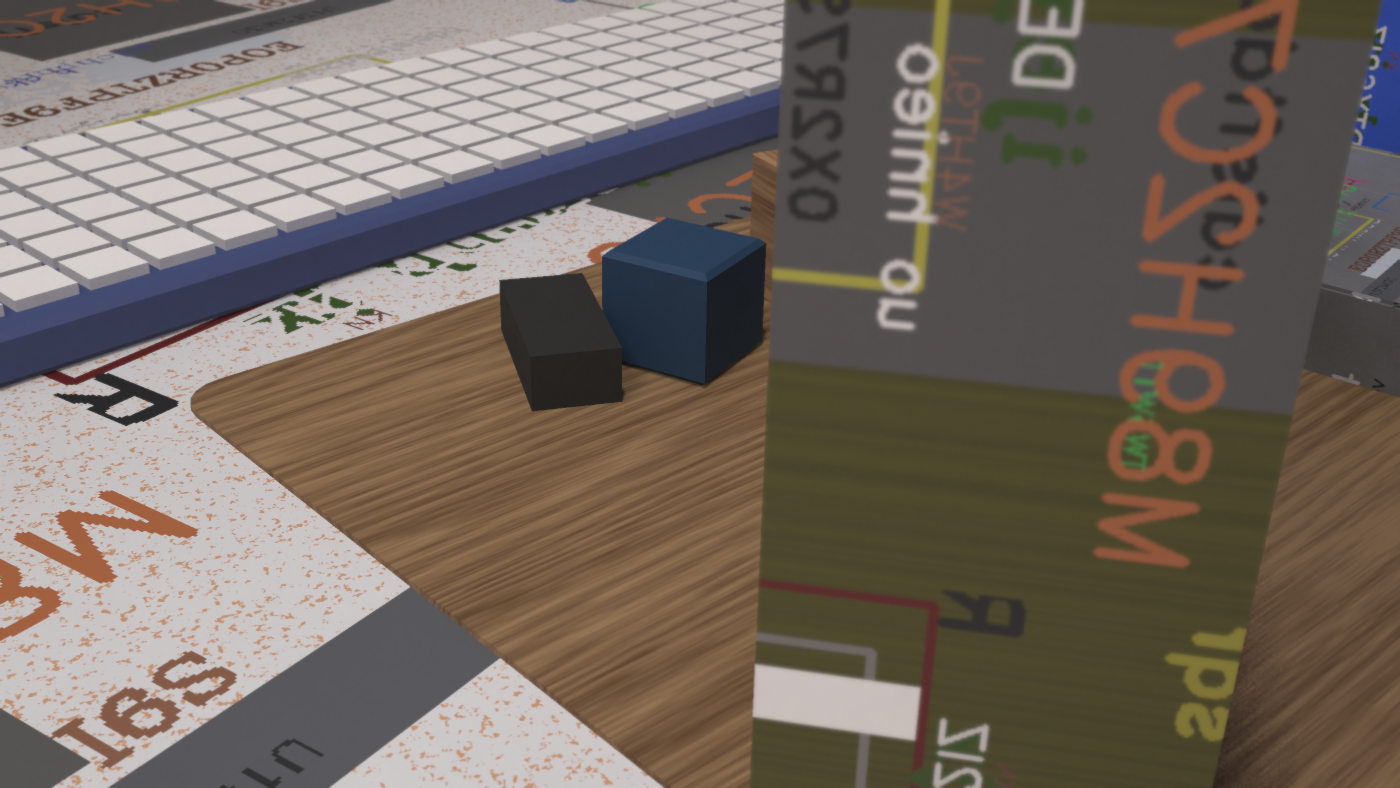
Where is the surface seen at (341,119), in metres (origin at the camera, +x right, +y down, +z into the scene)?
(-0.116, -0.089, 0.509)

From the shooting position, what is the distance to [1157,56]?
0.502 feet

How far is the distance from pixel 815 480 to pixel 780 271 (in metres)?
0.026

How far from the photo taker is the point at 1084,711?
188 mm

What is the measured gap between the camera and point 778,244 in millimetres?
170

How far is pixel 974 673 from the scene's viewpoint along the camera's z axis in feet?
0.621

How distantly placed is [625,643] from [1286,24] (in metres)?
0.172

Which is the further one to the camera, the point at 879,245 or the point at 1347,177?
the point at 1347,177

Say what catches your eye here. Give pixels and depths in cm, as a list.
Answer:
- keyboard (361, 170): 46.5 cm

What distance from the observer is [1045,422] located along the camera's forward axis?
6.80 inches

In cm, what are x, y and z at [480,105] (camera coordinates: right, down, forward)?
(-7.4, -9.7, 52.5)

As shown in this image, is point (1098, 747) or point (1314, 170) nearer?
point (1314, 170)

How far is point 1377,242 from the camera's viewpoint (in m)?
0.408

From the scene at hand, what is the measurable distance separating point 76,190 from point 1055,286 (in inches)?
13.97

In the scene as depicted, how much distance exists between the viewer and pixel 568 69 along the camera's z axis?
1.860ft

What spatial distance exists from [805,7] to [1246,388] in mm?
61

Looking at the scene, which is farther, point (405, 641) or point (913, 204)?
point (405, 641)

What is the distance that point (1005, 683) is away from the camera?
0.189 meters
